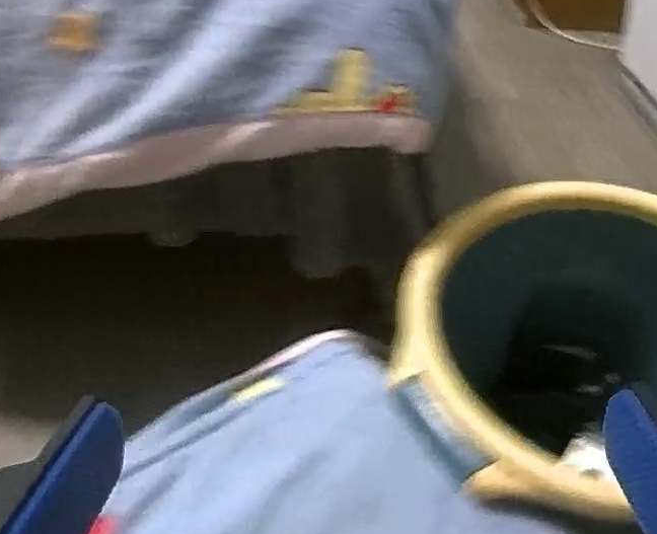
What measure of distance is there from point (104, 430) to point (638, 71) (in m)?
1.174

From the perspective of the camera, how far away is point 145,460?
0.310m

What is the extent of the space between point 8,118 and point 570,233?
46.6 cm

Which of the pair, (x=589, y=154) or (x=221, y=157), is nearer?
(x=221, y=157)

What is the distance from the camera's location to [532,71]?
3.863 ft

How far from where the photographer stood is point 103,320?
28.09 inches

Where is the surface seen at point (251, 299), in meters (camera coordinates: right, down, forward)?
(-0.090, 0.039, 0.734)

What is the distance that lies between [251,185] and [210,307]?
0.229 m

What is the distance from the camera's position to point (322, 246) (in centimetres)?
56.4

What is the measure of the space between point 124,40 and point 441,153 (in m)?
0.620

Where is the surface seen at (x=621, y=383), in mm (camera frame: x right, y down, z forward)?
(247, 102, 484)

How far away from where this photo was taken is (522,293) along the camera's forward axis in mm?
473

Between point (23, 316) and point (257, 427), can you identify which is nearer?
point (257, 427)

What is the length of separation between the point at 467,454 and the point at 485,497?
0.023 meters

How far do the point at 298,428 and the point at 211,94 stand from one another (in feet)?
0.712

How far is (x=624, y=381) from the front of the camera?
0.491 metres

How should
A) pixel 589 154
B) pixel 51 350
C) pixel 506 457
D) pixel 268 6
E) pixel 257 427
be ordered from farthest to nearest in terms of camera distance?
1. pixel 589 154
2. pixel 51 350
3. pixel 268 6
4. pixel 257 427
5. pixel 506 457

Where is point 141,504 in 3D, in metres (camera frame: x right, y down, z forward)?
(-0.096, 0.121, 0.293)

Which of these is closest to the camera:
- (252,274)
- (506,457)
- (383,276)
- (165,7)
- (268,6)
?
(506,457)

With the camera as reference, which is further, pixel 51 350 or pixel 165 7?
pixel 51 350

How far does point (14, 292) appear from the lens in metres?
0.749

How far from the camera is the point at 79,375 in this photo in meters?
0.658

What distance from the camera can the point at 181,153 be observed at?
418mm
